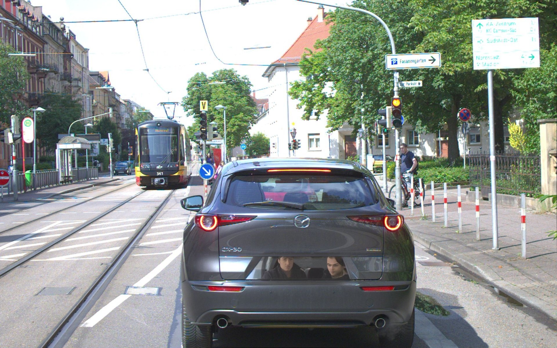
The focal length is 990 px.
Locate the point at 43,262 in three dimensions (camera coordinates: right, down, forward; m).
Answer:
(-3.50, 1.36, 14.92)

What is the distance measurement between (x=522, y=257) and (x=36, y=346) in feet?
27.1

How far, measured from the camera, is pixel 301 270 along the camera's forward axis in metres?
7.24

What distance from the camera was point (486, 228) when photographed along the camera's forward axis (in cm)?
1939

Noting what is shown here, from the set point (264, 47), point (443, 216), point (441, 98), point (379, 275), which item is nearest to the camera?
point (379, 275)

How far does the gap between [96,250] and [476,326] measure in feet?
28.5

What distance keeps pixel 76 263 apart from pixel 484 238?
676 centimetres

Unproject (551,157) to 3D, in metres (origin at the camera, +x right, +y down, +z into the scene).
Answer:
(6.08, -0.27, 21.97)

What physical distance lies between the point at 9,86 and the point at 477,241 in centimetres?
5990

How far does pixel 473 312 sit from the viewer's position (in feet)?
33.3

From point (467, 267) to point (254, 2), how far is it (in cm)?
1380

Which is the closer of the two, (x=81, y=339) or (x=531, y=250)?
(x=81, y=339)

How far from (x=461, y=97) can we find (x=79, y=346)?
38266 mm

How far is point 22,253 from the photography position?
16.3 metres

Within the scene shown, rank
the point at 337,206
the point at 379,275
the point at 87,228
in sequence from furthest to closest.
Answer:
the point at 87,228 → the point at 337,206 → the point at 379,275

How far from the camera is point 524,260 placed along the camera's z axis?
13.7 meters

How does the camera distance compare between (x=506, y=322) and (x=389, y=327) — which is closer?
(x=389, y=327)

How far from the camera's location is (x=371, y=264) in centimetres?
699

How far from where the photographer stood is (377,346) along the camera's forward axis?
7908 mm

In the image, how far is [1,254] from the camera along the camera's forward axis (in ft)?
53.5

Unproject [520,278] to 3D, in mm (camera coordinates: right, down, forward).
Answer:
(3103, 1373, 12670)

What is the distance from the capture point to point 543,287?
11.9m
